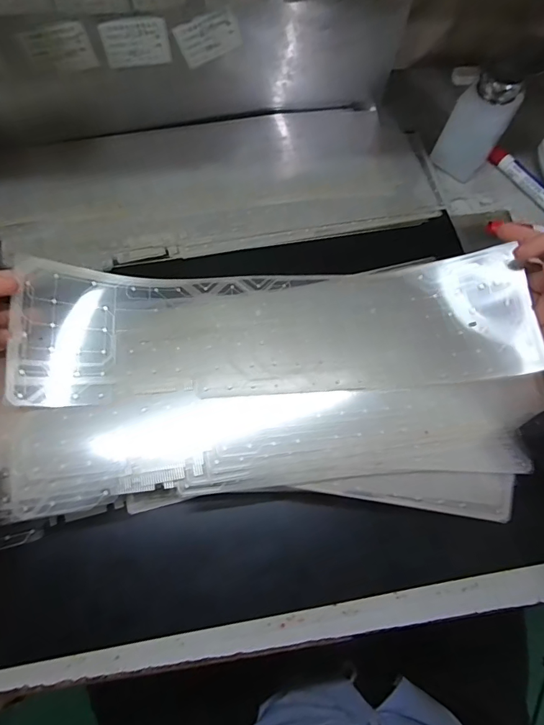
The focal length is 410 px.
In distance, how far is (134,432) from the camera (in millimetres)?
310

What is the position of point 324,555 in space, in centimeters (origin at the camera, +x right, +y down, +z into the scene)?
(4.1, 15.3, 31.8)

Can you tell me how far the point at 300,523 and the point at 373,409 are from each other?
0.356 feet

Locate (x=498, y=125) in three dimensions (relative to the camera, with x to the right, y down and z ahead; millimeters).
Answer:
(241, -251, 456)

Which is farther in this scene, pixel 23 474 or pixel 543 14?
pixel 543 14

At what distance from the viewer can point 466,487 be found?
0.328 m

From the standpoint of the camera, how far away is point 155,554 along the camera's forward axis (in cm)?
32.2

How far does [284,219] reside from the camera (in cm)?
43.4

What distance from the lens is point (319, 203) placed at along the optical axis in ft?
1.443

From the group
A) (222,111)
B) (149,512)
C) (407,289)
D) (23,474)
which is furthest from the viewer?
(222,111)

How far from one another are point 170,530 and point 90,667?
10.5cm

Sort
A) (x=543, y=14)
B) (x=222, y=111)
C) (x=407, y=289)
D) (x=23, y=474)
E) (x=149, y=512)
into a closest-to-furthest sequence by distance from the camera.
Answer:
(x=23, y=474) < (x=149, y=512) < (x=407, y=289) < (x=222, y=111) < (x=543, y=14)

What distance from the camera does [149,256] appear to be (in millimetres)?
414

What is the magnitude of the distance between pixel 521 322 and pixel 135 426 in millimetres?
320

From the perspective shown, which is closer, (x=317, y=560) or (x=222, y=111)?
(x=317, y=560)

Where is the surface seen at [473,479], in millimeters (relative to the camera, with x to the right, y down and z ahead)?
(163, 95, 329)

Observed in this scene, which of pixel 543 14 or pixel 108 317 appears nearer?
pixel 108 317

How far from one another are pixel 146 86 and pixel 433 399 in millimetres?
419

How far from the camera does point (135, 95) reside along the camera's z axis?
1.462ft

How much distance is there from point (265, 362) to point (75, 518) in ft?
0.647

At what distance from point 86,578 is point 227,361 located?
0.203m

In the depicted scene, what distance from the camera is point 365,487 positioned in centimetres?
32.0

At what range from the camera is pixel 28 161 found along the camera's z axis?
463 millimetres
